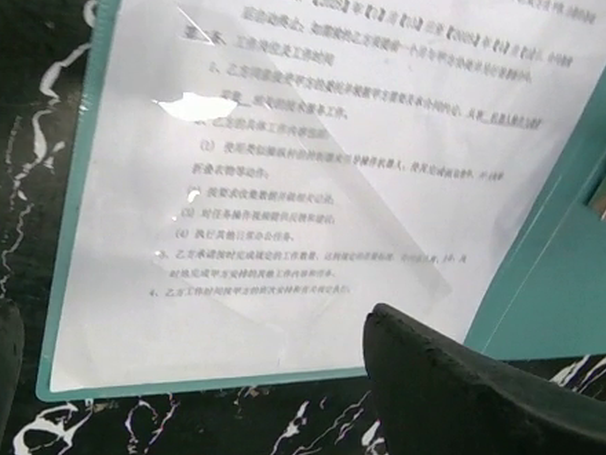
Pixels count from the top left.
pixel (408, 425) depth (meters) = 0.121
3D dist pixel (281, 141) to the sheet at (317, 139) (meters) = 0.015
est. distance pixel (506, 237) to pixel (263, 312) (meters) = 0.132
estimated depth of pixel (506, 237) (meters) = 0.313
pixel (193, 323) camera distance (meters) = 0.240
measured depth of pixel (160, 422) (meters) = 0.268
